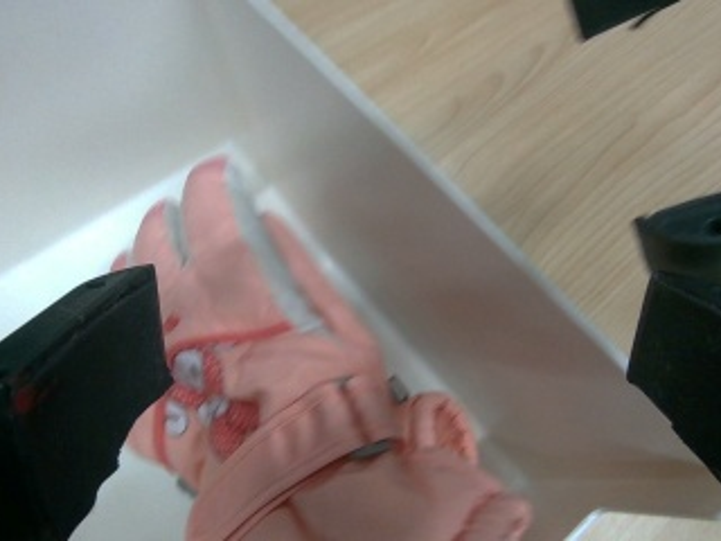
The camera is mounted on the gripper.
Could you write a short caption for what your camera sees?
A pink padded glove lies in a white box on a wood-grain surface, seen between dark gripper jaws.

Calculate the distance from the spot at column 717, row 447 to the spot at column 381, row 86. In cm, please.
33.6

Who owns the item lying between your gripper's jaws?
Can't tell from the photo.

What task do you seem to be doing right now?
I seem to be either picking up a glove from a white box or putting it there.

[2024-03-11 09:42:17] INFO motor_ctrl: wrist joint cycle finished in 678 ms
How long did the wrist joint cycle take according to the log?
The log says the wrist joint cycle took 678 ms.

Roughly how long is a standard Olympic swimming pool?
50 metres

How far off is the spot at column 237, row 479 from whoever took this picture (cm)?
13.2

